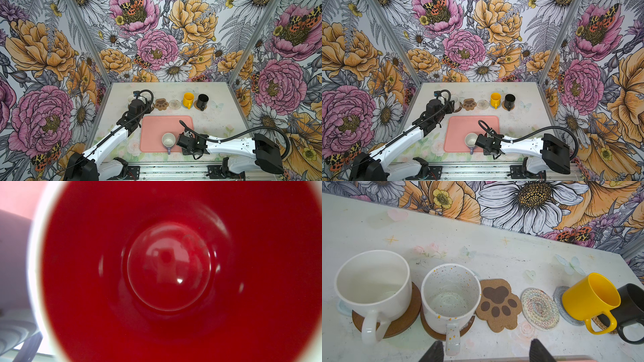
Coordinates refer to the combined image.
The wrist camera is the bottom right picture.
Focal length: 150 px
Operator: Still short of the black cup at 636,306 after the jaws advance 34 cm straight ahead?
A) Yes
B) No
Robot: B)
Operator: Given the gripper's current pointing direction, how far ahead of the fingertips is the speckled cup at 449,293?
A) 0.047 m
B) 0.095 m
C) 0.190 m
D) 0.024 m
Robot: C)
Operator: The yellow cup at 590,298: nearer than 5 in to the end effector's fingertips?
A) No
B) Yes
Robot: A)
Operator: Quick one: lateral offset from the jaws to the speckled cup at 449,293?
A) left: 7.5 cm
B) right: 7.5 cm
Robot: A)
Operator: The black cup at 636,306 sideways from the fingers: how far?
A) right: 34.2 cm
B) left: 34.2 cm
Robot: A)
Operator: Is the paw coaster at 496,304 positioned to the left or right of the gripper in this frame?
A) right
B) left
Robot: A)
